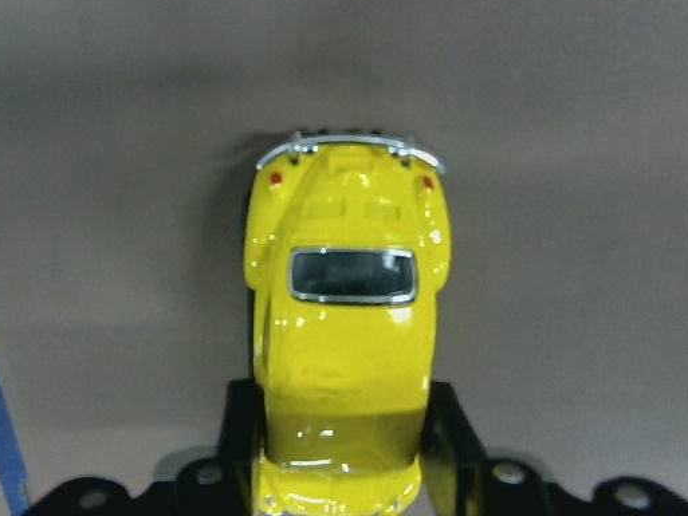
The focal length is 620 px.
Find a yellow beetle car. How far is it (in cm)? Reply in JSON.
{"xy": [346, 235], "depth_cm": 13.2}
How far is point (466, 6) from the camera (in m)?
0.135
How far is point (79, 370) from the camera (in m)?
0.182
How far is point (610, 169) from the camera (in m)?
0.149
